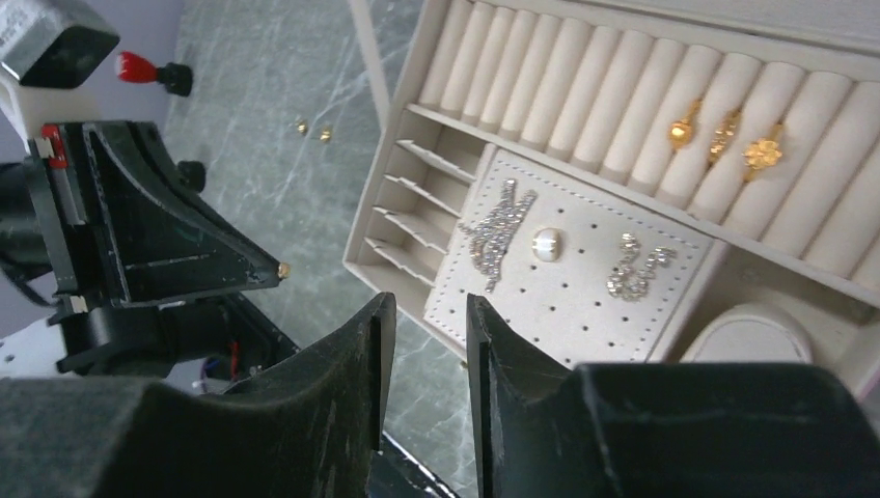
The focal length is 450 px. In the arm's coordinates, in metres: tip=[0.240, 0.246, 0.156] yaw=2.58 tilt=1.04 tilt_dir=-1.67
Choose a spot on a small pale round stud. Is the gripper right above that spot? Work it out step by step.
Small pale round stud: at (548, 238)
Spot straight below the gripper: (530, 288)
Offset right in the image ≈ 0.010 m
Offset up in the image ≈ 0.023 m
Image right, in the arm's axes = (cos(yaw), sin(yaw)) = (cos(2.58), sin(2.58)) = (-0.846, 0.533)
Image up, in the arm's axes = (-sin(yaw), cos(yaw)) = (-0.533, -0.846)
Move = offset right × image right + offset up × image up = 0.010 × (-0.846, 0.533) + 0.023 × (-0.533, -0.846) = (-0.021, -0.014) m
Target = tip + move = (0.240, 0.246) + (-0.021, -0.014) = (0.219, 0.232) m
Distance to move = √((-0.021)² + (-0.014)²) = 0.025 m
Lined up (within 0.02 m)? 0.025 ≥ 0.02, so no
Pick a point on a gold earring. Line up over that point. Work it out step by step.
Gold earring: at (762, 153)
Spot straight below the gripper: (530, 288)
Offset right in the image ≈ 0.088 m
Offset up in the image ≈ 0.050 m
Image right, in the arm's axes = (cos(yaw), sin(yaw)) = (cos(2.58), sin(2.58)) = (-0.846, 0.533)
Image up, in the arm's axes = (-sin(yaw), cos(yaw)) = (-0.533, -0.846)
Move = offset right × image right + offset up × image up = 0.088 × (-0.846, 0.533) + 0.050 × (-0.533, -0.846) = (-0.101, 0.005) m
Target = tip + move = (0.240, 0.246) + (-0.101, 0.005) = (0.139, 0.251) m
Distance to move = √((-0.101)² + 0.005²) = 0.101 m
Lined up already (within 0.02 m)? 0.101 ≥ 0.02, so no
